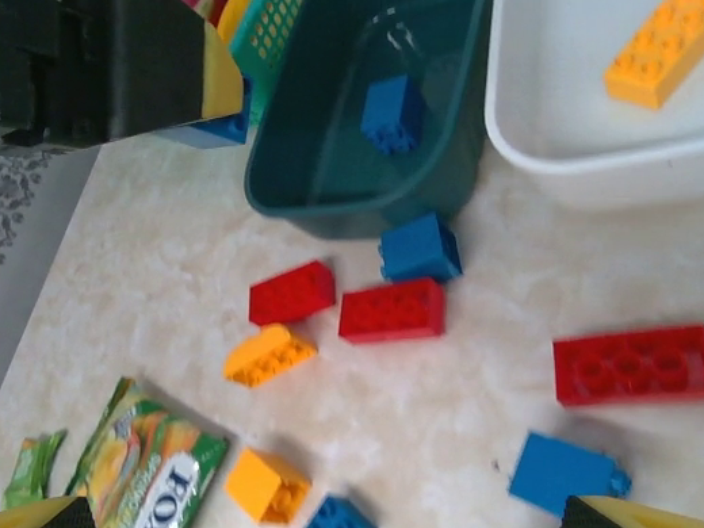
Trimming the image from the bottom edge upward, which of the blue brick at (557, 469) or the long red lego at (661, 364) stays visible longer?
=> the long red lego
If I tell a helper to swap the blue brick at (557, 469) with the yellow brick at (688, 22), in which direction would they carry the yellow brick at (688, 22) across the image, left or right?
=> left
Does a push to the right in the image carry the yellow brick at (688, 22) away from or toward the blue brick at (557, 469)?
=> away from
